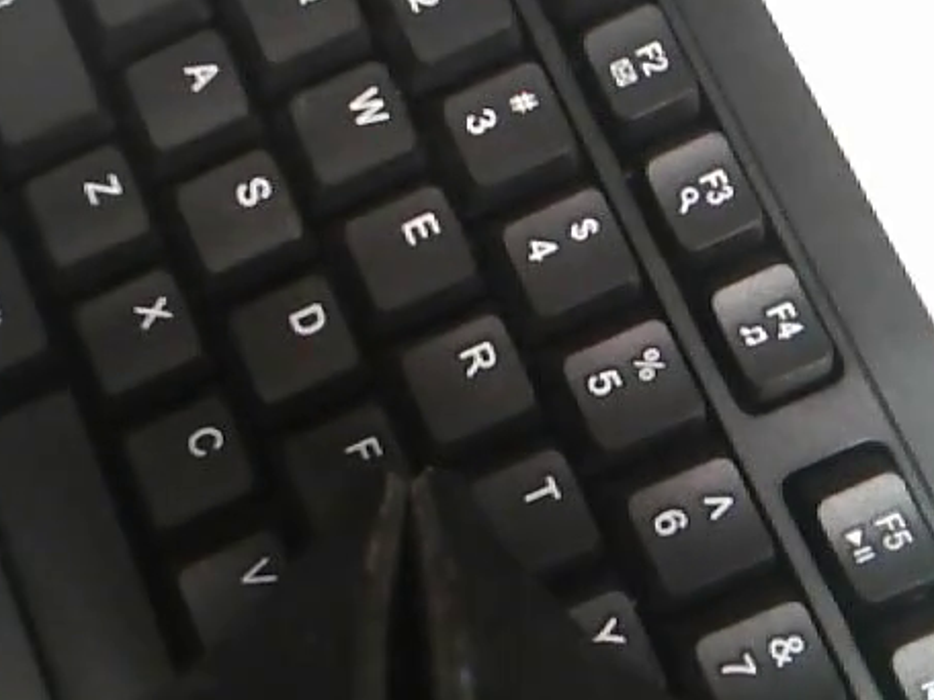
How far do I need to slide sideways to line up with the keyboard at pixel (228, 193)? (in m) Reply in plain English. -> To line the gripper up with the keyboard, it needs to move 0.024 m to the left.
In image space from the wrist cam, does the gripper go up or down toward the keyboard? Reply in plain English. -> In image space, the end effector points at the keyboard after moving up.
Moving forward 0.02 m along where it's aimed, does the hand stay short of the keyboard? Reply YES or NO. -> YES
